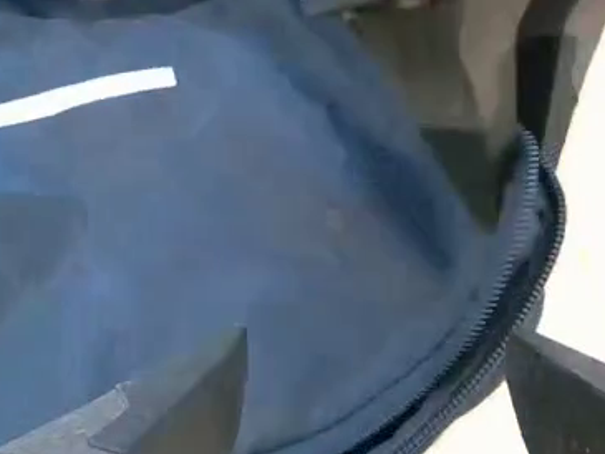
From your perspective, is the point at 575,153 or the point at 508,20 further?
the point at 575,153

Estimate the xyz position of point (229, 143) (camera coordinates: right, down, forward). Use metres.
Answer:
(-0.037, -0.042, 0.281)

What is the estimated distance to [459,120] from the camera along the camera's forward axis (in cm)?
13.2

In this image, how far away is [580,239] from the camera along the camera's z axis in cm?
28.6

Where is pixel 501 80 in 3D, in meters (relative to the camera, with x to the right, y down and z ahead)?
(0.046, -0.034, 0.123)

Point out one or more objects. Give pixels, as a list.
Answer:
- zipper [509,297]

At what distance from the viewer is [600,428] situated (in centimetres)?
7.2

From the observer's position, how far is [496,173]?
0.137 m

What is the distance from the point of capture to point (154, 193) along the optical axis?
10.77 inches

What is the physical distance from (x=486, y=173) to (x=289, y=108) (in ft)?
0.521

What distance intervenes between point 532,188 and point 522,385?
0.209ft

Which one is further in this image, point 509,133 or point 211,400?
point 509,133

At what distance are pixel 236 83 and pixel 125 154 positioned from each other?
2.73 inches

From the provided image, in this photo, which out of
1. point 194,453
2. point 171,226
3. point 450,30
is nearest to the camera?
point 194,453

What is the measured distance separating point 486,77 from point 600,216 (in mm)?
215

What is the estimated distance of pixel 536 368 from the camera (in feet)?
0.291

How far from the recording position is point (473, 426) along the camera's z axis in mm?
242

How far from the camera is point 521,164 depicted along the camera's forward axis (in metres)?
0.138
